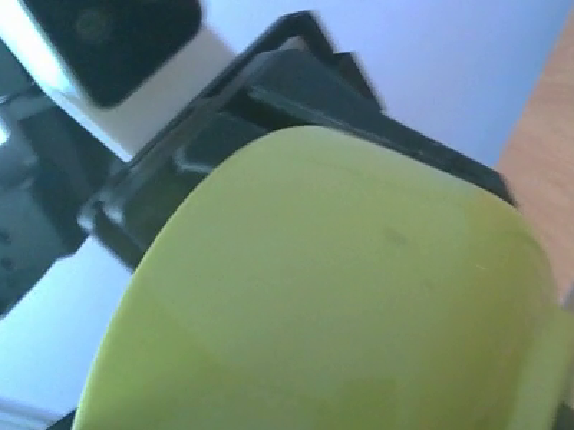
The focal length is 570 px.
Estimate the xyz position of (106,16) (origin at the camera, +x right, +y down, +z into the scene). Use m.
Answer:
(-0.044, -0.049, 0.141)

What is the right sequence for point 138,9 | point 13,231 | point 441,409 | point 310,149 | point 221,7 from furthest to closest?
point 221,7 > point 13,231 > point 138,9 > point 310,149 > point 441,409

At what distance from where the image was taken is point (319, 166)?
0.08 metres

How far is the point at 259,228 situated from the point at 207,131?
7.7cm

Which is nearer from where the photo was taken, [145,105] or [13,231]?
[145,105]

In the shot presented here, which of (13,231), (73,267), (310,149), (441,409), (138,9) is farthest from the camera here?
(73,267)

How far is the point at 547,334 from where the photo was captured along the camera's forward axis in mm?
77

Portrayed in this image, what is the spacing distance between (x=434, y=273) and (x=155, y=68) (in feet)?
0.36

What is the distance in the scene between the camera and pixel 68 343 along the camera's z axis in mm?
724

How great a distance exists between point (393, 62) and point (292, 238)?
54.5cm

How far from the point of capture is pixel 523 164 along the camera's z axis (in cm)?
49.3

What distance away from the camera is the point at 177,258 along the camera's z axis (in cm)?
7.6

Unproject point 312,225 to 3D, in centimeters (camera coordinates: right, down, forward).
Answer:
(0.3, 0.2, 7.7)

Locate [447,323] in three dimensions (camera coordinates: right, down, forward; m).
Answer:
(0.020, 0.014, 0.070)

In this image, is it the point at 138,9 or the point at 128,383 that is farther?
the point at 138,9

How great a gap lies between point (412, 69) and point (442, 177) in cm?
52.9

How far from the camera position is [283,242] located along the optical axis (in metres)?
0.07

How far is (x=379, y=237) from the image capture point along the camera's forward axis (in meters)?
0.08

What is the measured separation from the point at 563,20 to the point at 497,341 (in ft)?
1.93

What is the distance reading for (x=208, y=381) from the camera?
0.07 metres

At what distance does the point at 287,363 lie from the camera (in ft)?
0.22

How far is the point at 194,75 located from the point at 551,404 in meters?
0.13

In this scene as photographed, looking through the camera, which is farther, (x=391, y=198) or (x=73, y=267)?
(x=73, y=267)
